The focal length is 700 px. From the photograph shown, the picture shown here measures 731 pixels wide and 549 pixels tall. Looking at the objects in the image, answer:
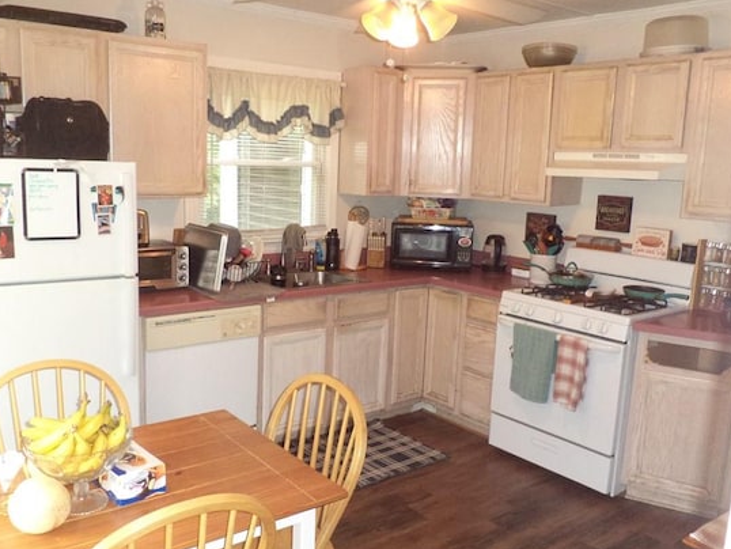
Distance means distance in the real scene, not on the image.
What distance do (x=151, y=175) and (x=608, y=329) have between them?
2.37m

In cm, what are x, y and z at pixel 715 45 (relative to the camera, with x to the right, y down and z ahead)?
(185, -121, 376)

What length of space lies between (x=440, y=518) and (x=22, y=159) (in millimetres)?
2358

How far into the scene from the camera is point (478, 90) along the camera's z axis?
439 cm

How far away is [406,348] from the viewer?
14.2 feet

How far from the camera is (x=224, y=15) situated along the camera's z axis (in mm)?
4003

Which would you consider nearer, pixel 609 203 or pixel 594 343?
pixel 594 343

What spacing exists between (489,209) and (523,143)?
0.75 m

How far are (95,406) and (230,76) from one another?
2011 mm

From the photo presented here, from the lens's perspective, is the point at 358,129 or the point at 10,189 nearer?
the point at 10,189

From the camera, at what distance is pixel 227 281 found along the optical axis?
12.7 feet

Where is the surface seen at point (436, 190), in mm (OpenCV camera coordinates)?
(462, -541, 4549)

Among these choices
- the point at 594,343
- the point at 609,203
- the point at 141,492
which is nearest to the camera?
the point at 141,492

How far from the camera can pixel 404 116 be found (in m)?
4.48

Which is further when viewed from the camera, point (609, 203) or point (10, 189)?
point (609, 203)

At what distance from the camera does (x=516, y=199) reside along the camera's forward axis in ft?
14.0

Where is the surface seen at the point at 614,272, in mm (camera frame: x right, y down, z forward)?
(1440, -11, 4067)

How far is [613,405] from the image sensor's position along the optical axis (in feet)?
11.0

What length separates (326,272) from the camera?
4.42 meters

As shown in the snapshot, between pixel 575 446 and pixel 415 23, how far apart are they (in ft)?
7.22

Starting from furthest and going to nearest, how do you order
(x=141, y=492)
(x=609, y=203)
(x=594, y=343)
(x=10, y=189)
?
(x=609, y=203), (x=594, y=343), (x=10, y=189), (x=141, y=492)

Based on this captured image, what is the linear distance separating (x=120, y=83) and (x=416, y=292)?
207 cm

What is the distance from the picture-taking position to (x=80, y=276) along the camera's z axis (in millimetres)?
2922
